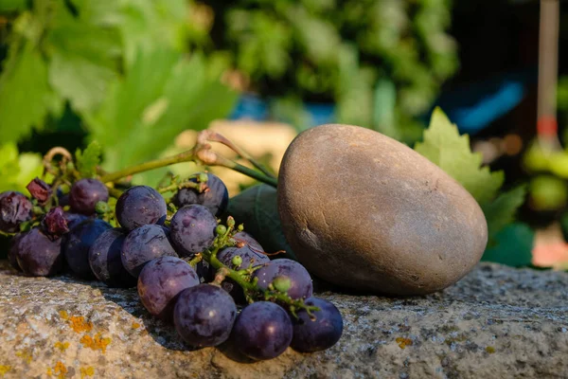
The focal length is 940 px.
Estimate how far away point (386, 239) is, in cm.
29.4
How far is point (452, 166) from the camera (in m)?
0.37
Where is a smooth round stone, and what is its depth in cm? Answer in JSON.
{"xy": [376, 213], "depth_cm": 29.6}
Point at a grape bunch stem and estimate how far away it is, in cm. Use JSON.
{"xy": [199, 157], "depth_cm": 33.2}
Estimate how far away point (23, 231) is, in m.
0.32
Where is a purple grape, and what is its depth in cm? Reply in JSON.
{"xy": [165, 284], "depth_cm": 26.9}
